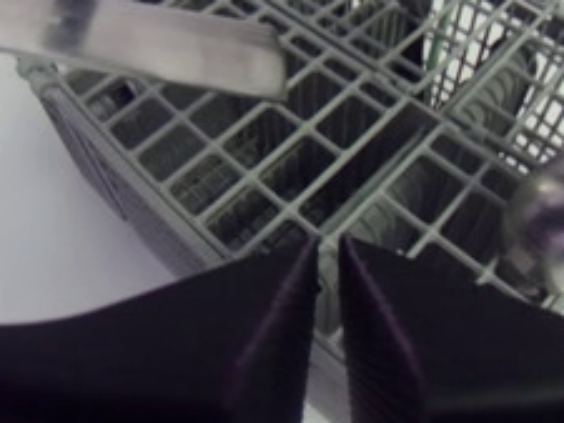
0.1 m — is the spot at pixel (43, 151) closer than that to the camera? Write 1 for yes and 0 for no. 0
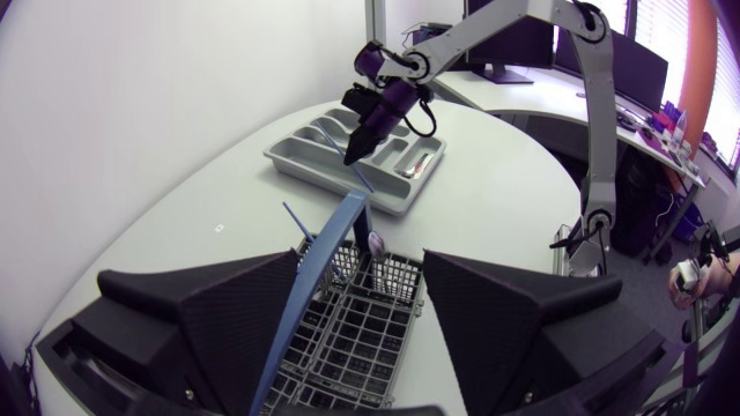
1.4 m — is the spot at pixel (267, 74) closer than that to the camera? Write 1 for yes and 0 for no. 1
